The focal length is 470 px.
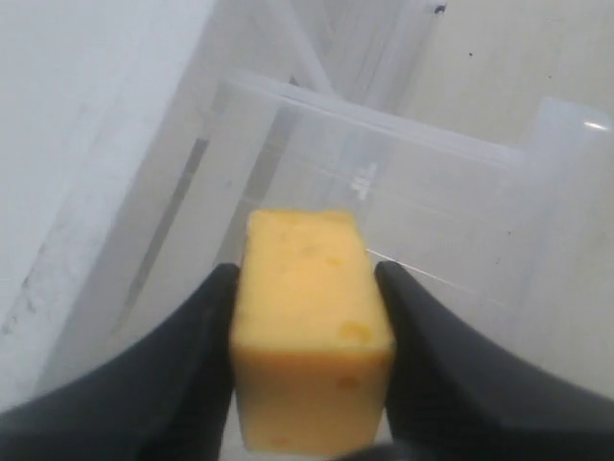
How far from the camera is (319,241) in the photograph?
0.115m

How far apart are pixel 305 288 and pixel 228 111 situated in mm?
107

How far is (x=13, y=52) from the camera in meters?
0.181

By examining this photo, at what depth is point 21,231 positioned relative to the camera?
0.146 metres

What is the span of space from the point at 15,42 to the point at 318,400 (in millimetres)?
176

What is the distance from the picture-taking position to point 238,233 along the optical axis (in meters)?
0.213

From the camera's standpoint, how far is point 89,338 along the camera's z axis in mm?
134

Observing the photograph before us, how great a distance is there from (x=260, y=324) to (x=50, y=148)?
0.349ft

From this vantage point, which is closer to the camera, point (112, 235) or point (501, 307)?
point (112, 235)

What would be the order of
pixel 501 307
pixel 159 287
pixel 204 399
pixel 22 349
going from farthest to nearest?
pixel 501 307
pixel 159 287
pixel 22 349
pixel 204 399

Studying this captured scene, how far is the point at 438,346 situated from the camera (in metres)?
0.080

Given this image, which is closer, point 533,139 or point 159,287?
point 159,287

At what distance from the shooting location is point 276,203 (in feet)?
0.784

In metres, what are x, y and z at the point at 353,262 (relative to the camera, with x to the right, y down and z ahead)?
(0.011, 0.012, 0.109)

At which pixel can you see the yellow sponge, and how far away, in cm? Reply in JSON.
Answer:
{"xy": [309, 327], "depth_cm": 9.2}

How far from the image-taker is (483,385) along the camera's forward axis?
0.230 feet

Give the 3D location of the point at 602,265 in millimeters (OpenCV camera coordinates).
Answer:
(186, 35, 299)
